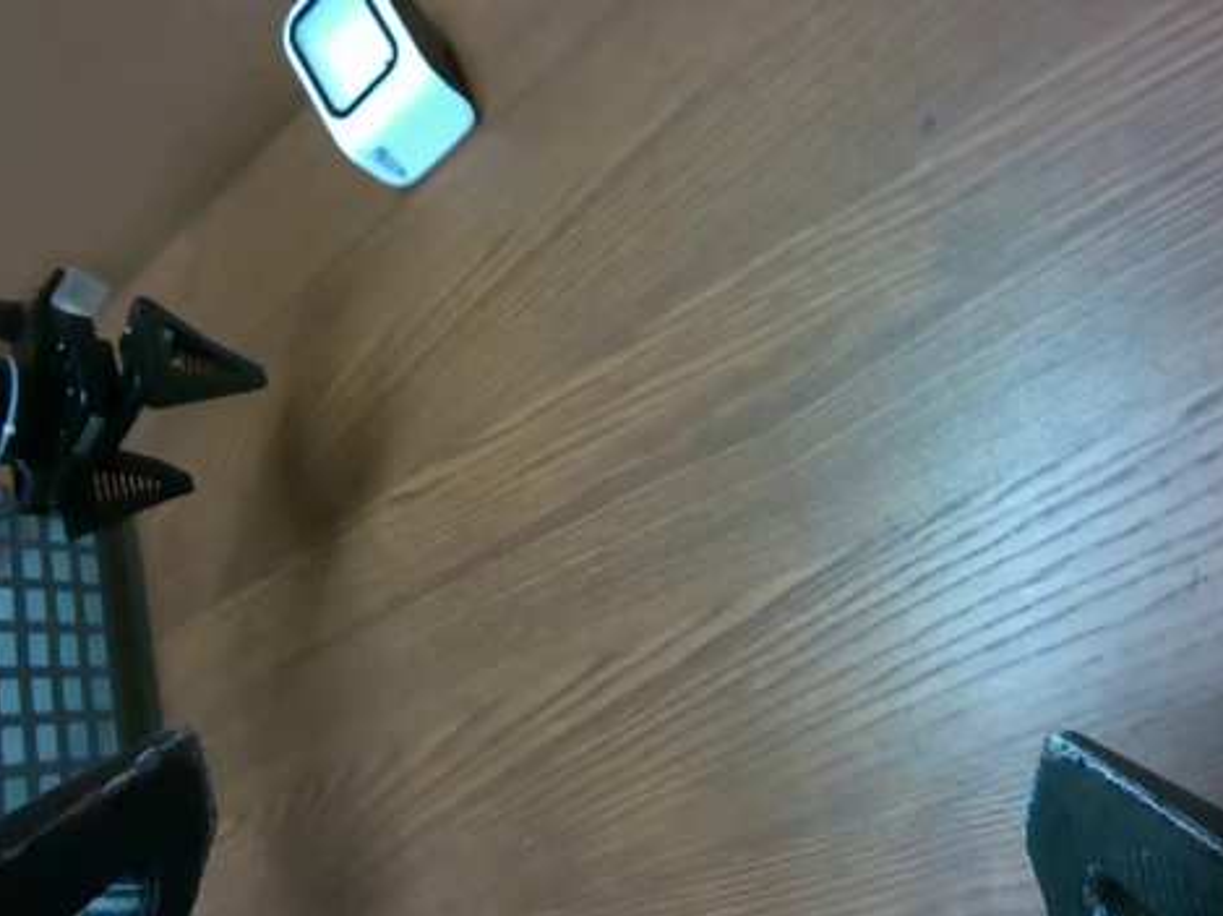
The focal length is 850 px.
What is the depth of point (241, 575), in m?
0.675
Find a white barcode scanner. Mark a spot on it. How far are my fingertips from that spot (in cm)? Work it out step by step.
Where the fingertips would meet: at (614, 777), depth ≈ 9.5 cm
White barcode scanner: at (371, 53), depth ≈ 56.6 cm
Forward = object depth - fingertip depth = 56.6 - 9.5 = 47.1 cm
Right of the fingertips ≈ -16.4 cm
Down from the fingertips ≈ -31.3 cm
Total distance = √(forward² + right² + down²) = √(47.1² + (-16.4)² + (-31.3)²) = 58.9 cm
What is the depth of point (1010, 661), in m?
0.361
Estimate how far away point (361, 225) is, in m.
0.658
